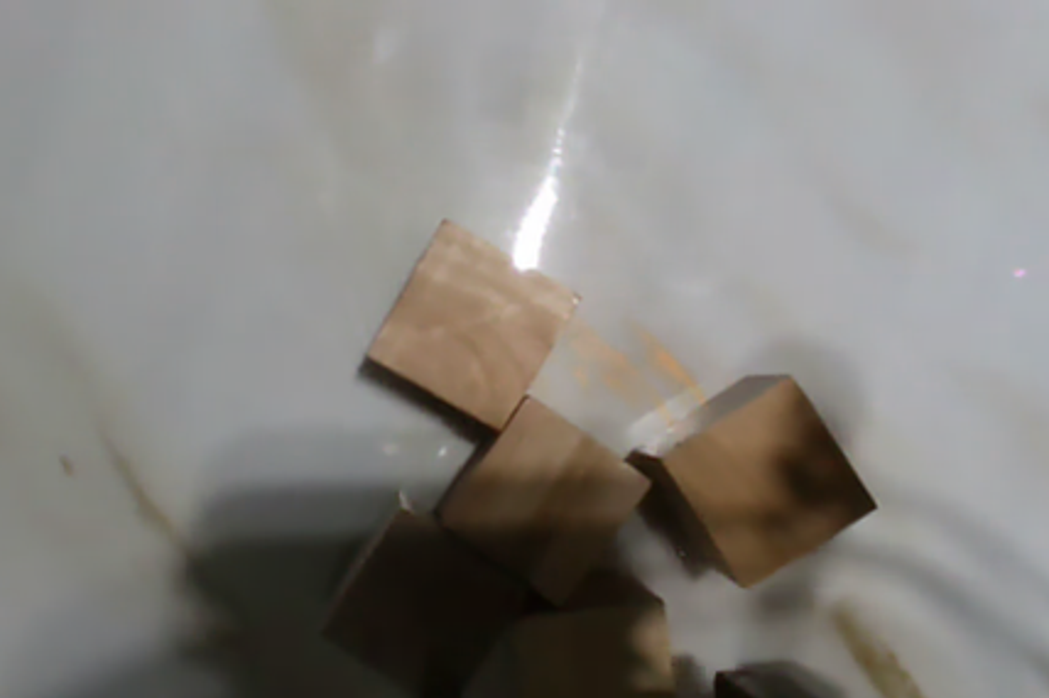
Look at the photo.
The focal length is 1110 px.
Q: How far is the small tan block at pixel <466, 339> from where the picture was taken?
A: 20.6 cm.
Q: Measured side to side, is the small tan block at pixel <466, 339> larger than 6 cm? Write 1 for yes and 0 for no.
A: 0
